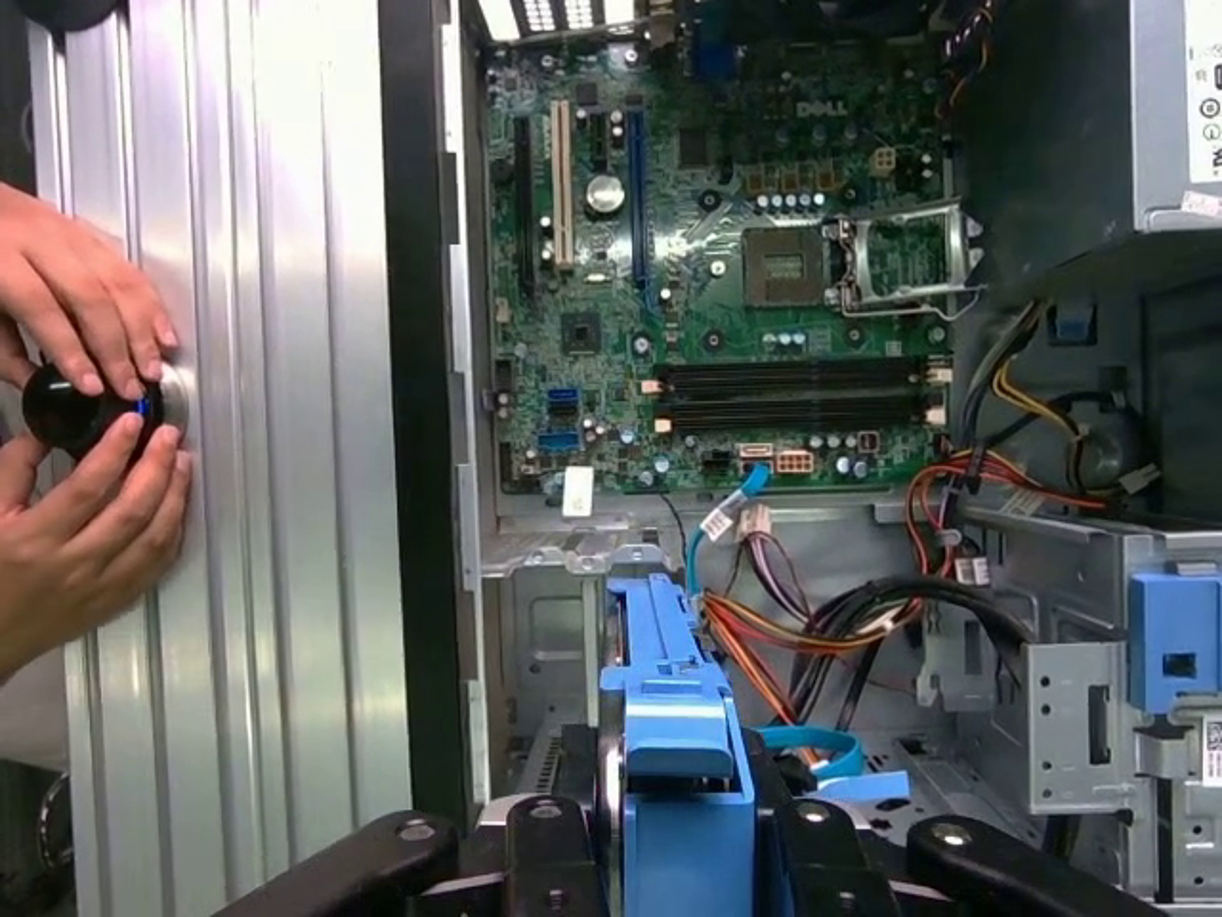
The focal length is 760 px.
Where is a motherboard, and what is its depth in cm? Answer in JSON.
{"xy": [722, 258], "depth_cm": 40.9}
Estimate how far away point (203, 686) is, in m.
0.446
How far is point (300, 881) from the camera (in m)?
0.092
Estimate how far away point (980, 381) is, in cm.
39.3
